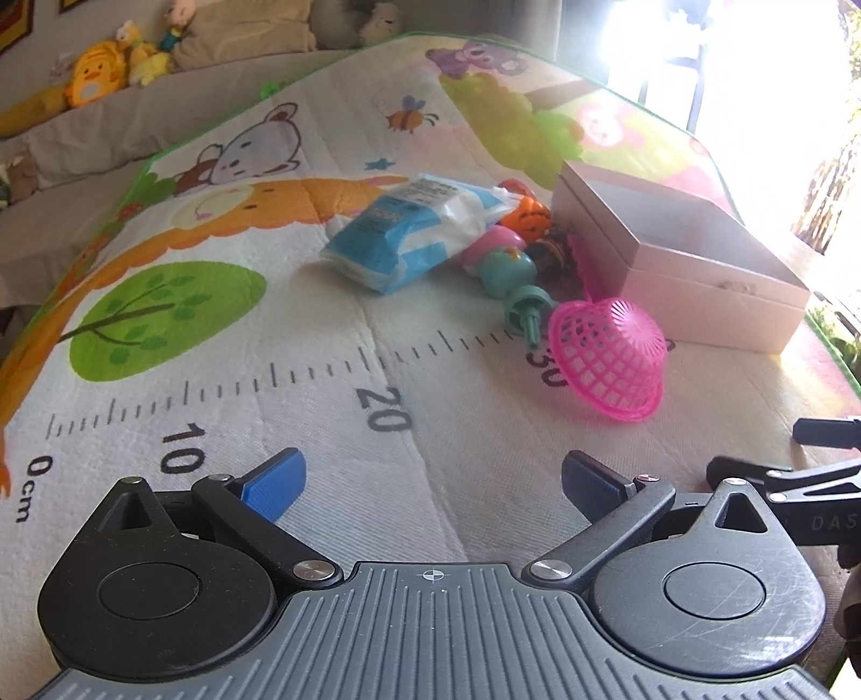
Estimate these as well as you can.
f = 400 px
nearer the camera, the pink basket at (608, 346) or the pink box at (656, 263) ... The pink basket.
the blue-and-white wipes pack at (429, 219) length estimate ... 11.4 centimetres.
